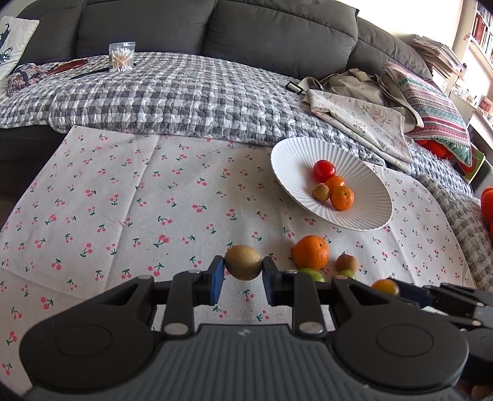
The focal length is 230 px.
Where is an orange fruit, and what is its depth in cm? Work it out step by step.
Pixel: (310, 252)
Endpoints: (310, 235), (310, 268)
Apparent size = 268 - 235 = 33 px
Real size ≈ 3.7 cm
Depth = focal length × real size / apparent size = 230 × 3.7 / 33 = 25.8 cm
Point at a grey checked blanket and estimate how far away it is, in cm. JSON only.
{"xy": [189, 95], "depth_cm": 39.4}
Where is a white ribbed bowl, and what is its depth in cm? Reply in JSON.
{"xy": [293, 158], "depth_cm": 37.7}
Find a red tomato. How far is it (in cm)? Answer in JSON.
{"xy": [324, 169], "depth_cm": 36.2}
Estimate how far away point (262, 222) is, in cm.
29.2
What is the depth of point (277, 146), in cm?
36.1
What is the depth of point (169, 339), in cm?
5.7
